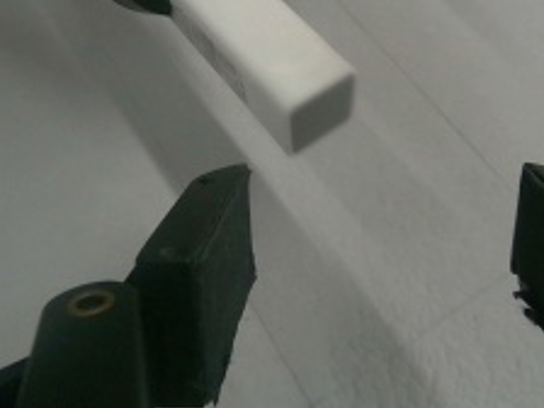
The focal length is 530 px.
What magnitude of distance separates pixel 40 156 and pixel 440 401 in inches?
5.27

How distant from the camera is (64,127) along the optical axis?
172 mm

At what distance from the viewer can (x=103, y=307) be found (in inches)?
2.73

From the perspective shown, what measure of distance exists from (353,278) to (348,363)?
0.078 ft

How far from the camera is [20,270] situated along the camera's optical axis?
0.488ft

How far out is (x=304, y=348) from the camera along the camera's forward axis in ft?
0.461

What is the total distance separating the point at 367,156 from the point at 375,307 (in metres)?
0.051

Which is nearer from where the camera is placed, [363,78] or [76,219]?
[76,219]

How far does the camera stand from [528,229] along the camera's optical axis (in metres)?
0.086

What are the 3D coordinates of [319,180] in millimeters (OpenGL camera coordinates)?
(15, 7, -167)

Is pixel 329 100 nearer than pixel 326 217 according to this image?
Yes

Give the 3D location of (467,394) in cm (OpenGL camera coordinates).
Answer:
(5.1, -5.0, -13.6)

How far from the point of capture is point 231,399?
134mm

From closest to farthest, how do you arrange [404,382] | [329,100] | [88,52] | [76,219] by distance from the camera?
[329,100] → [404,382] → [76,219] → [88,52]

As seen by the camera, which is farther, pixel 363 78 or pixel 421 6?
pixel 421 6

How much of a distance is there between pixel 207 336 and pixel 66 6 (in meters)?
0.167

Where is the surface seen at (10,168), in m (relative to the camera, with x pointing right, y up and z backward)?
(-0.075, 0.011, -0.164)

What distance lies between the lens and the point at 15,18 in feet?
0.639

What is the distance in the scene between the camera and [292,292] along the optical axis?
14.8cm

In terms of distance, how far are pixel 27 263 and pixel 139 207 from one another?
0.104 feet

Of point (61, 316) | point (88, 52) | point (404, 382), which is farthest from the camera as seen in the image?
point (88, 52)

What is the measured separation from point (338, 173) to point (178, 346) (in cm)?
10.4

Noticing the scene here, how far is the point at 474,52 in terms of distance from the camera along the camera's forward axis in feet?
0.656
